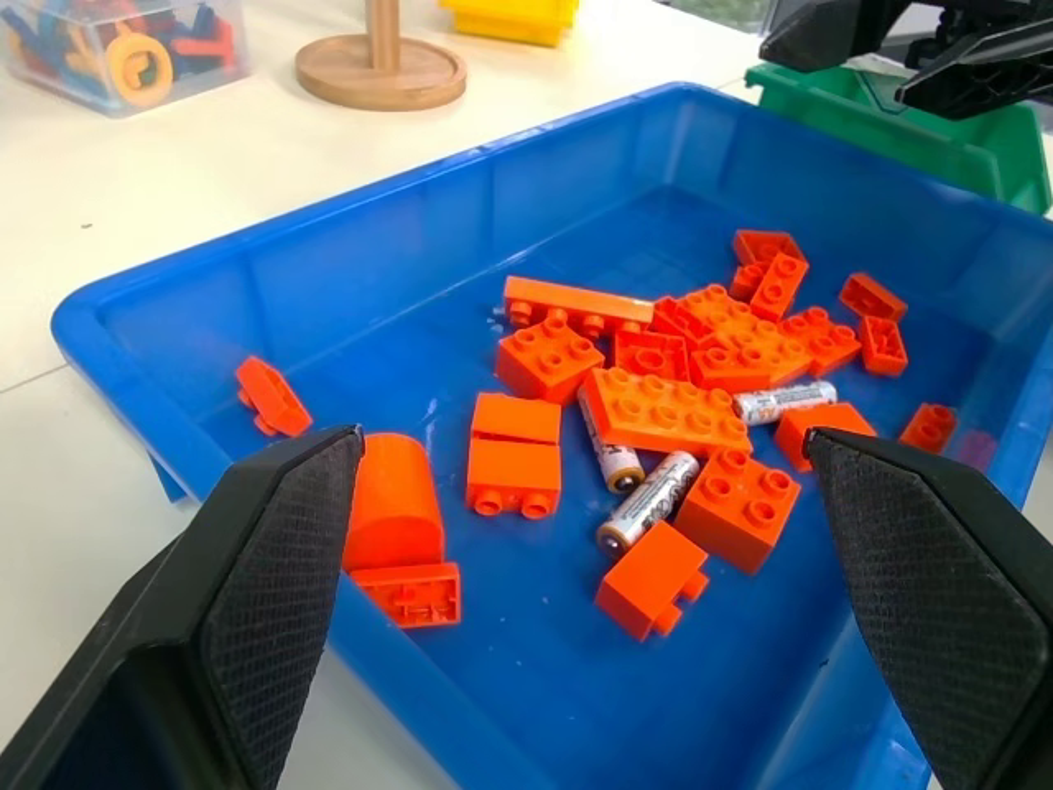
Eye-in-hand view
Q: Express, in the camera's frame, the shift needed to bring the battery near (667, 484) to the location of the orange brick near (642, 591): left/right, up/down, forward/back. Use mm.
A: 13 millimetres to the left, then 27 millimetres down, then 29 millimetres back
Q: Is the orange brick near (642, 591) too wide to grasp if the fingers open to 40 millimetres? Write 1 for yes and 0 for no.
A: 0
